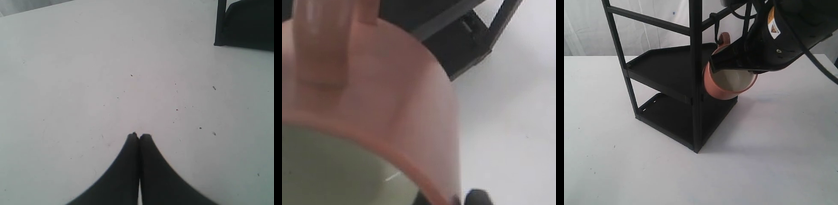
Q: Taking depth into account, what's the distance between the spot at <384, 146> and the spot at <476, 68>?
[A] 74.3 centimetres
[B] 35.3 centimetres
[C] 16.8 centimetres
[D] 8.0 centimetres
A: B
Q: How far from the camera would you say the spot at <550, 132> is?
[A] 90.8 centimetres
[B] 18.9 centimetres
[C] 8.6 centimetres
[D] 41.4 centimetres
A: D
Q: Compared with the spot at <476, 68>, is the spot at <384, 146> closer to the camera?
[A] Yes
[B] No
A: A
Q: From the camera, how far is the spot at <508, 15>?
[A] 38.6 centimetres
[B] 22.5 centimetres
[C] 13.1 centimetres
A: A
